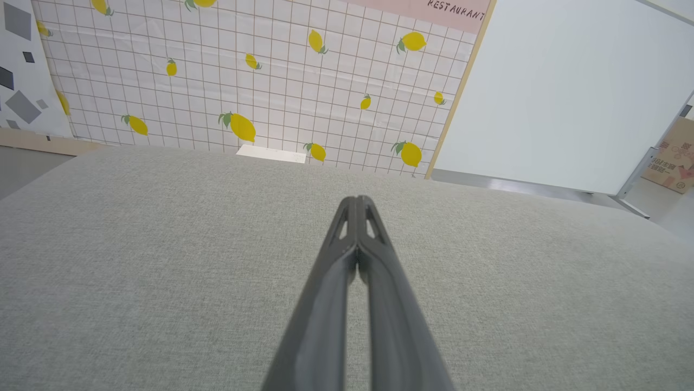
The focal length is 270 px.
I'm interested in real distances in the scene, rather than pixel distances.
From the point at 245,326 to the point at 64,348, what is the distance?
0.11 meters

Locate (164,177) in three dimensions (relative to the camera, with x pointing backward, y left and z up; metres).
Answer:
(-0.321, 0.223, 0.009)

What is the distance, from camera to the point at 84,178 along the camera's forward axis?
0.993ft

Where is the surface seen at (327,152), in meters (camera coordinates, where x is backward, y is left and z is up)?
(-0.936, 0.065, 0.114)

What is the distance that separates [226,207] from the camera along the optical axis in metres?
0.29

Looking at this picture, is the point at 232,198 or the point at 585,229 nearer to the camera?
the point at 232,198

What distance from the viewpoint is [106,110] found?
819 millimetres

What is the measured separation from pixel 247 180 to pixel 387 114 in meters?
0.63

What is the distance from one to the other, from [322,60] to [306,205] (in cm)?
60.6

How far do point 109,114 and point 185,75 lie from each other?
0.30 m

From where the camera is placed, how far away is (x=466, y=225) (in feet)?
1.11

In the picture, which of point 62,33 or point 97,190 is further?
point 62,33

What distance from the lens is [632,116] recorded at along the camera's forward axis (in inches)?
42.58

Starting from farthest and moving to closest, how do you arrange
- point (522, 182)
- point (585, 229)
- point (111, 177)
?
point (522, 182) > point (585, 229) > point (111, 177)

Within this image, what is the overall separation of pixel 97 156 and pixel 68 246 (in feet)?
0.67

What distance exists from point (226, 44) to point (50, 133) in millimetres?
708

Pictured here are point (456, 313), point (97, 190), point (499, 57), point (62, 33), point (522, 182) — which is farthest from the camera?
point (522, 182)

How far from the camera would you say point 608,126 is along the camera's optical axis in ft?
3.61

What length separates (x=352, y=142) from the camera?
91.8 centimetres

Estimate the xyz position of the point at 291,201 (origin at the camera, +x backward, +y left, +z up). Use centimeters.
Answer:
(-31.6, 6.4, -1.9)

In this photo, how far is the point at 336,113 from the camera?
86.4 cm

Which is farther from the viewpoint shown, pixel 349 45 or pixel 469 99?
pixel 469 99

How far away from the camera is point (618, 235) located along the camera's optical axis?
1.327 ft
